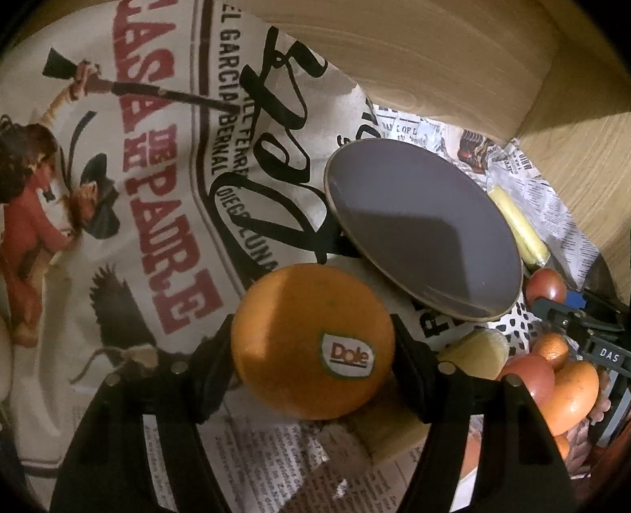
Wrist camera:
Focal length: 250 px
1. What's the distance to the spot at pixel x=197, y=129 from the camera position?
Around 12.7 cm
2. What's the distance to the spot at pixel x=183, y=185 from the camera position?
Around 15.5 cm
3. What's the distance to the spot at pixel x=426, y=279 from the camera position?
Around 15.3 cm
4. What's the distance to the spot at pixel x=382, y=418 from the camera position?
Around 8.3 cm
